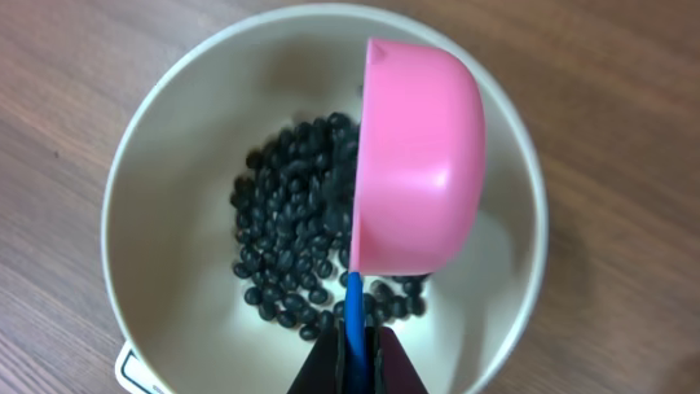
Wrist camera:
depth check: the point at (144, 354) vs the point at (669, 20), which is farther
the point at (669, 20)
Is the point at (445, 318) at a shallower depth than the point at (651, 123)?
yes
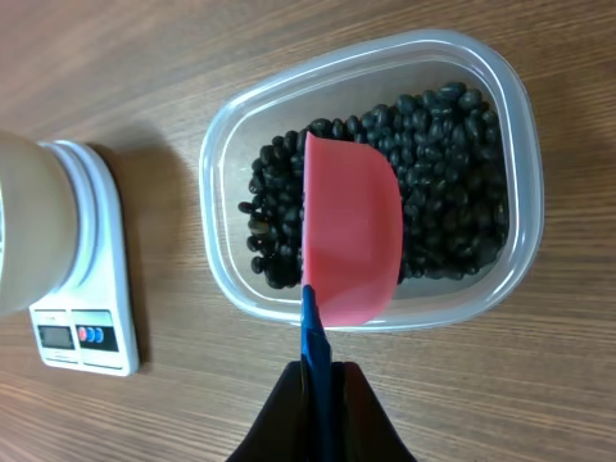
depth check: the point at (298, 375) vs the point at (105, 69), which is farther
the point at (105, 69)
Is the point at (150, 365) at a shallower depth than the point at (516, 329)?
no
